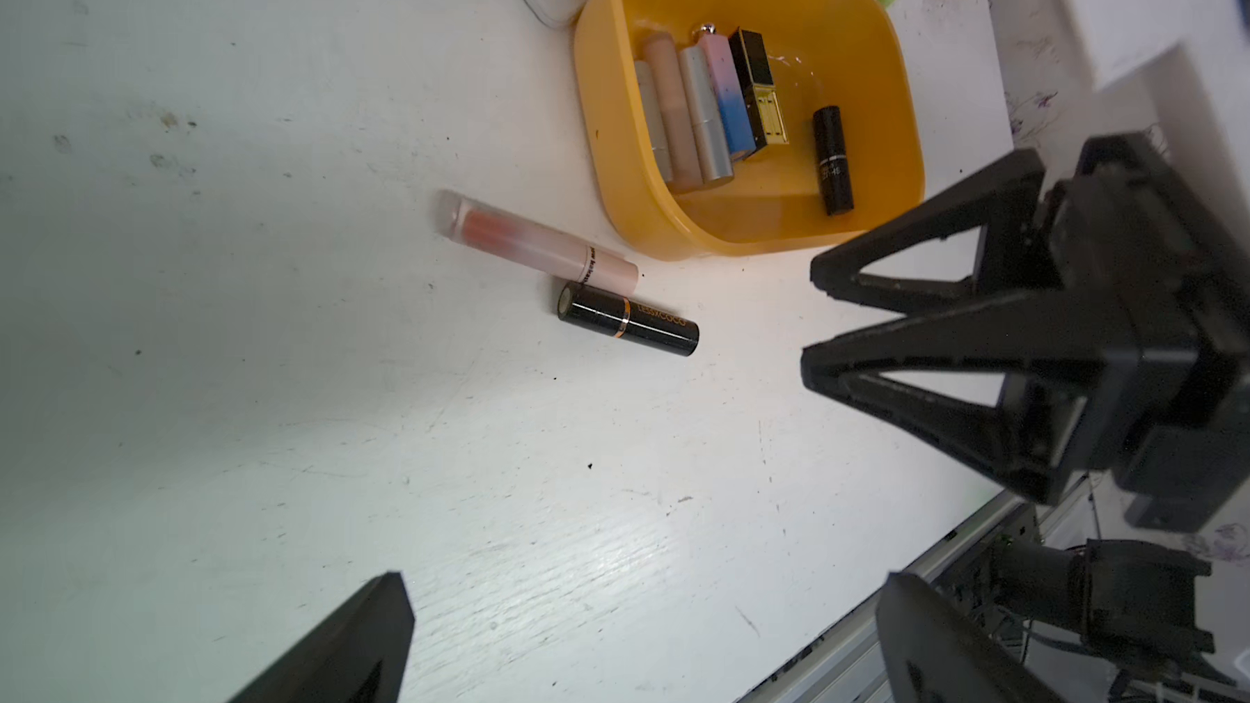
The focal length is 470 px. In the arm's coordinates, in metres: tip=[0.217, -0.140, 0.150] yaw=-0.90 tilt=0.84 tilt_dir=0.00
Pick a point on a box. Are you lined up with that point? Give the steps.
Box: pixel (600, 137)
Going straight down, the gripper lands at: (482, 497)
Offset right in the image ≈ 0.041 m
Offset up in the image ≈ 0.161 m
Image right, in the arm's axes = (cos(yaw), sin(yaw)) = (cos(-0.90), sin(-0.90)) = (0.622, -0.783)
Image up, in the arm's axes = (-sin(yaw), cos(yaw)) = (0.783, 0.622)
Move = offset right × image right + offset up × image up = 0.041 × (0.622, -0.783) + 0.161 × (0.783, 0.622) = (0.152, 0.068) m
New position = tip + move = (0.217, -0.140) + (0.152, 0.068) = (0.369, -0.072) m
Distance to move = √(0.152² + 0.068²) = 0.167 m
Lined up (within 0.02 m)? 0.167 ≥ 0.02, so no
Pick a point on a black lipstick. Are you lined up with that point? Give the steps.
Black lipstick: pixel (628, 319)
Going straight down, the gripper lands at: (482, 497)
Offset right in the image ≈ 0.062 m
Offset up in the image ≈ 0.078 m
Image right, in the arm's axes = (cos(yaw), sin(yaw)) = (cos(-0.90), sin(-0.90)) = (0.622, -0.783)
Image up, in the arm's axes = (-sin(yaw), cos(yaw)) = (0.783, 0.622)
Move = offset right × image right + offset up × image up = 0.062 × (0.622, -0.783) + 0.078 × (0.783, 0.622) = (0.100, 0.000) m
New position = tip + move = (0.217, -0.140) + (0.100, 0.000) = (0.317, -0.140) m
Distance to move = √(0.100² + 0.000²) = 0.100 m
Lined up (within 0.02 m)? 0.100 ≥ 0.02, so no
